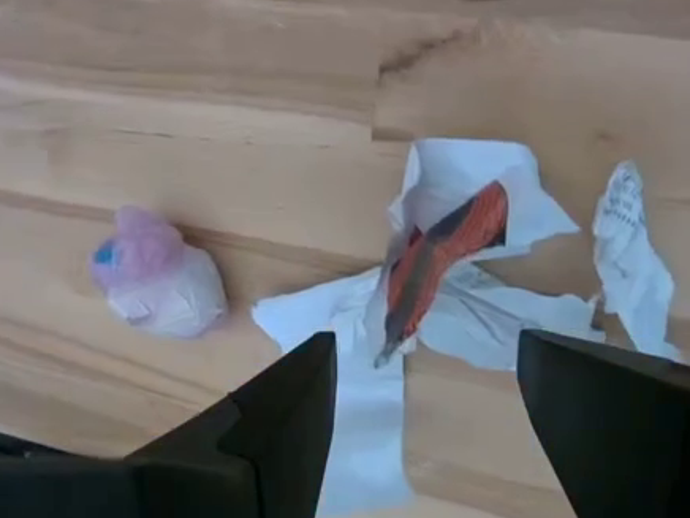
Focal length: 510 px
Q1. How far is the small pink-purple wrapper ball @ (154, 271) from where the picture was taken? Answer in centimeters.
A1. The depth is 19.2 cm.

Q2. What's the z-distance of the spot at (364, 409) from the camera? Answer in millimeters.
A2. 209 mm from the camera.

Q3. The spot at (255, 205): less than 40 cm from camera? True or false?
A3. true

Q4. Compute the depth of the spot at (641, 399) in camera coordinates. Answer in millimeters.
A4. Its depth is about 65 mm.

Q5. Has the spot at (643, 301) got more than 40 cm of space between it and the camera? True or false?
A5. false

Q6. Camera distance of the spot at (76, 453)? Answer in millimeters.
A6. That's 280 mm.

